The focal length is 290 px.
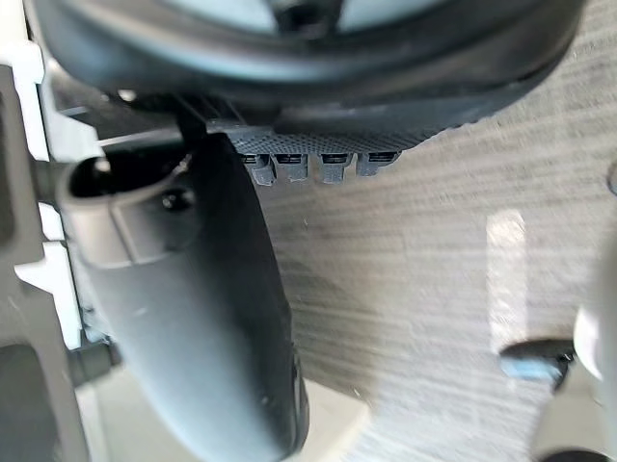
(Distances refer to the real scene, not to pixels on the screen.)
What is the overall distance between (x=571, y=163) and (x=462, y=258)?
0.227 meters

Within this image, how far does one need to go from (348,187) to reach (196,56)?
0.681m

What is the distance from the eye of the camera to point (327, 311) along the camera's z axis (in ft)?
2.727

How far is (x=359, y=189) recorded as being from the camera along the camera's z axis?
0.694 meters

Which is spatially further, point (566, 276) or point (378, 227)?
point (378, 227)

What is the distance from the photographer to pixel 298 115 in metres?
0.061

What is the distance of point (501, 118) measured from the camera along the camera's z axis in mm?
488

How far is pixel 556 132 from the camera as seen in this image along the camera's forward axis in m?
0.446

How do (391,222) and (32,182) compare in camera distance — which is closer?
(32,182)

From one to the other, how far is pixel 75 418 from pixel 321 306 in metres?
0.574

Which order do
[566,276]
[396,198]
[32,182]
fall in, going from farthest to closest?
[396,198] → [566,276] → [32,182]

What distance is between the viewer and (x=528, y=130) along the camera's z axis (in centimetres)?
46.8

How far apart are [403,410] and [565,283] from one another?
47.4cm

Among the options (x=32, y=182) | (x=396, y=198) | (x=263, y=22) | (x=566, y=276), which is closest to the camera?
(x=263, y=22)

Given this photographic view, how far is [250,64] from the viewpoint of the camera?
46 millimetres

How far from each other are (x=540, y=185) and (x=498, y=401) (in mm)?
423

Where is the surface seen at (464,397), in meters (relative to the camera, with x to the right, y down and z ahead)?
(0.321, 0.343, 0.614)

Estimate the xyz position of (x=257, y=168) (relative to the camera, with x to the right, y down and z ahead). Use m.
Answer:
(-0.023, -0.028, 0.122)

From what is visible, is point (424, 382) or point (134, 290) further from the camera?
point (424, 382)

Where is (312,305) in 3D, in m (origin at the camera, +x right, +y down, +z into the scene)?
(0.000, 0.209, 0.864)

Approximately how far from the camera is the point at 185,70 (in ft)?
0.153

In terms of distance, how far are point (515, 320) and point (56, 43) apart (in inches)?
26.07

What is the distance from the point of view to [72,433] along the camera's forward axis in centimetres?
37.9
